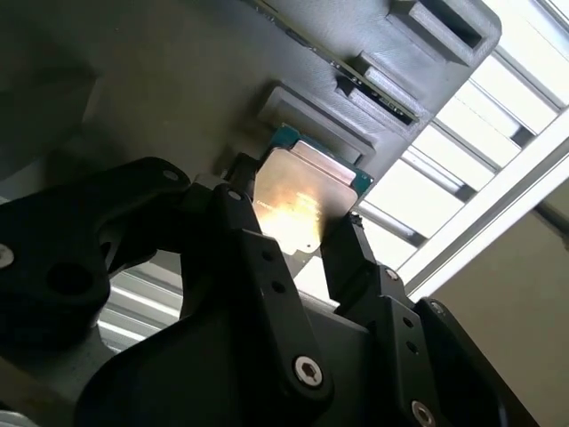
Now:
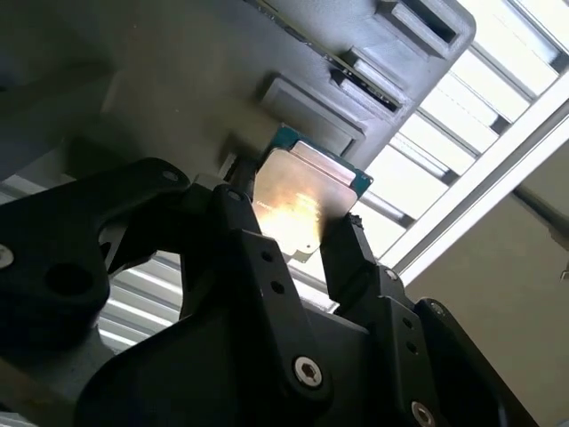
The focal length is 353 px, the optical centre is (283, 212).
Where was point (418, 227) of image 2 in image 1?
[430, 245]
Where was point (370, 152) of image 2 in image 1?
[380, 167]
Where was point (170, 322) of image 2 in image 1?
hidden
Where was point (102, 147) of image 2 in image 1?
[85, 161]
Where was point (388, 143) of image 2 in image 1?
[400, 157]
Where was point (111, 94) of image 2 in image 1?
[93, 104]
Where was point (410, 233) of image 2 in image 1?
[422, 252]
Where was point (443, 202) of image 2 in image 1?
[458, 219]
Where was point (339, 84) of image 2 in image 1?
[347, 93]
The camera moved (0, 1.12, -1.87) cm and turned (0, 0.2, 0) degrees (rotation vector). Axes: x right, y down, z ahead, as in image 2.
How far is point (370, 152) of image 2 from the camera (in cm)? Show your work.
In image 1: (380, 167)
Lens distortion: small
Without the rotation = (380, 167) rotated by (0, -0.2, 0) degrees = (379, 167)
Shift in y = 167 - 152 = 15 px
Pixels from centre = 167 - 212 = -45 px
Depth = (focal length * move down - pixels from centre * move ahead) / shift = (353 * 1.12 - (-45) * (-1.87)) / 15 = (395.36 - 84.15) / 15 = 311.21 / 15 = 20.7 cm
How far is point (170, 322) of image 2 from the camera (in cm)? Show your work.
In image 1: hidden, so can't triangulate
Depth ≈ 28.7 cm
